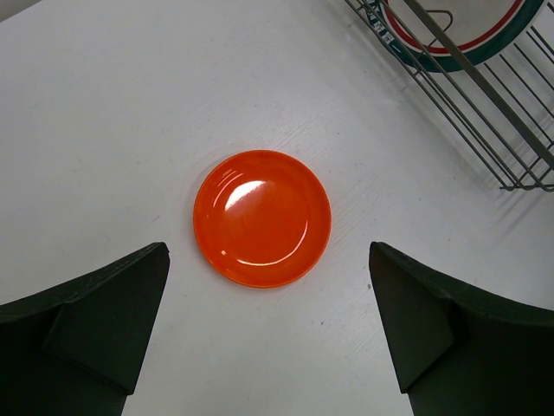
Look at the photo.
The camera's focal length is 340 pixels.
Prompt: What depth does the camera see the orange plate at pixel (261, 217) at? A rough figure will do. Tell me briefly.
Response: 377 mm.

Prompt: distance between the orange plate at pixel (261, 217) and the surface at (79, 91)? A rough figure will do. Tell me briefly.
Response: ~243 mm

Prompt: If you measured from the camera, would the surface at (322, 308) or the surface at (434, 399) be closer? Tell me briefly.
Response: I'd say the surface at (434, 399).

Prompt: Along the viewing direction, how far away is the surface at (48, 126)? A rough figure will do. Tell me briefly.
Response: Approximately 356 mm.

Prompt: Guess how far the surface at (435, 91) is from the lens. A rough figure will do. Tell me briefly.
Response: About 445 mm.

